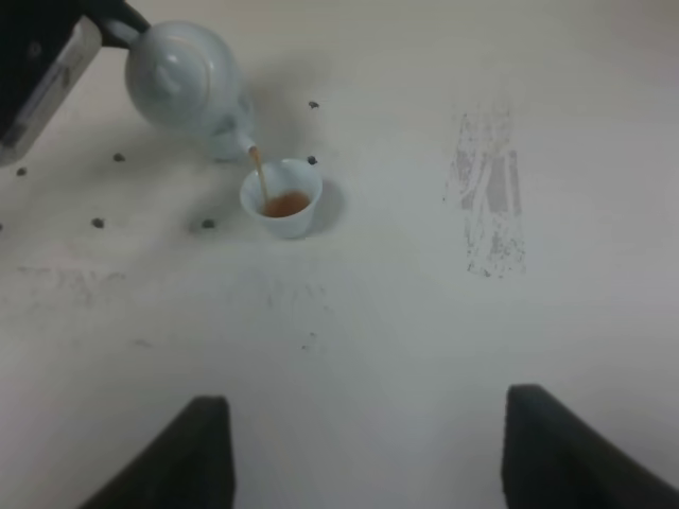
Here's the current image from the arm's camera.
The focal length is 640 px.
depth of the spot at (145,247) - 48.2 cm
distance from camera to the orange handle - no orange handle visible
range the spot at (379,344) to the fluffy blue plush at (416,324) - not in frame
